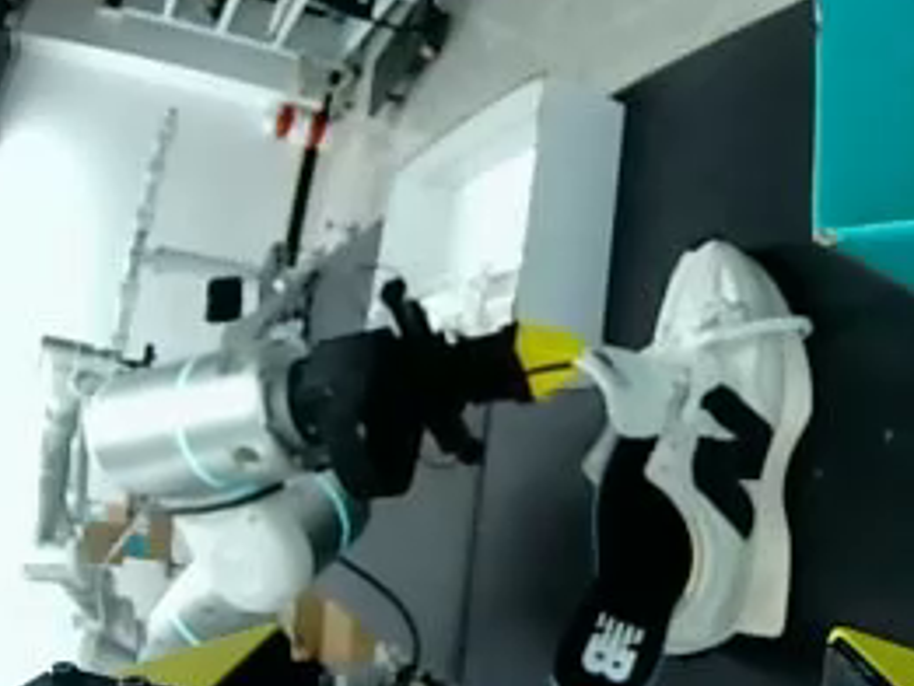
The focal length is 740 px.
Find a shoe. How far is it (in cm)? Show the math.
Position in the image: (709, 411)
Opposite edges: (676, 652), (705, 247)
Span in the image = √((705 - 676)² + (652 - 247)²) = 406 px
True span ≈ 27.3 cm
Distance = focal length × true span / span in the image = 740 × 27.3 / 406 = 49.8 cm
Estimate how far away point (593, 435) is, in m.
0.684
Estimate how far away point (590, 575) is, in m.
0.657
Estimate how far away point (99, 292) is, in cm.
413.1
